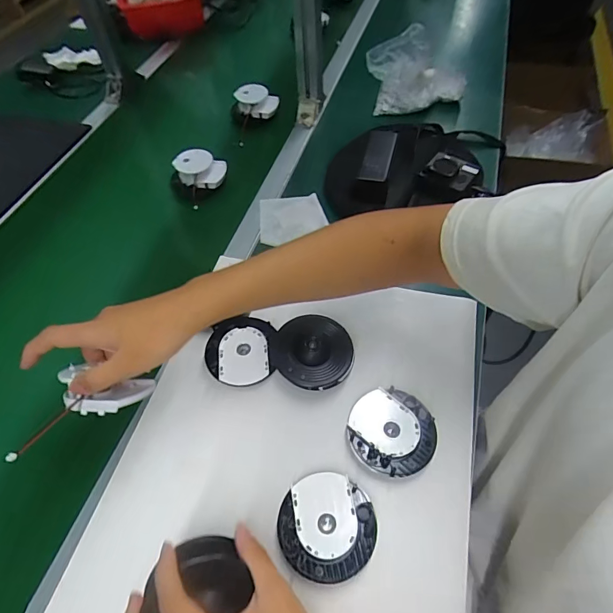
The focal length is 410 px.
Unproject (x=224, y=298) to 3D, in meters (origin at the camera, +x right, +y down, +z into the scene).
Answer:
(-0.074, -0.008, 0.373)

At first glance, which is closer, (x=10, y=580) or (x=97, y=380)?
(x=97, y=380)

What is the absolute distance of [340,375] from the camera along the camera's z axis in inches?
19.16

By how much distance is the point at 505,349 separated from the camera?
0.647m

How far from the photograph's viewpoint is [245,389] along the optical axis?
49.4 centimetres

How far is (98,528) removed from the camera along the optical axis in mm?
440

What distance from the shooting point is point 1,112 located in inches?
37.42

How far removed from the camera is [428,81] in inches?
32.32

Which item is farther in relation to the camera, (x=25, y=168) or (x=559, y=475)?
(x=25, y=168)

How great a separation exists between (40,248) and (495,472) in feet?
4.038

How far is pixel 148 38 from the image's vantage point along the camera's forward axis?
3.661ft

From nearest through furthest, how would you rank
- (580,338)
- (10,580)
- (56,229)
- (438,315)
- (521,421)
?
(580,338) < (521,421) < (438,315) < (10,580) < (56,229)

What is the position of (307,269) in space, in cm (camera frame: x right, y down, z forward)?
(0.1, -3.5, 39.0)

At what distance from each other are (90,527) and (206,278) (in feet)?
0.992

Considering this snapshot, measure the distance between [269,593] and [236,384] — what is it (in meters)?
0.227

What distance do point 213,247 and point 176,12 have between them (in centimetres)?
60.8

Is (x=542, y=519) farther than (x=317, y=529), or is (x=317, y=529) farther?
(x=317, y=529)

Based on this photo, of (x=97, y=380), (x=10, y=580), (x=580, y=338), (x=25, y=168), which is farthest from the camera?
(x=25, y=168)

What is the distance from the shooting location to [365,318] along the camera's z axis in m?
0.569

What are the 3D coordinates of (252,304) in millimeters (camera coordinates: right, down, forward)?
(-51, -2, 390)

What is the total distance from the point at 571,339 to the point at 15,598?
938 mm

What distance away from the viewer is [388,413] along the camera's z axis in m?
0.470

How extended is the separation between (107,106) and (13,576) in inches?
36.56
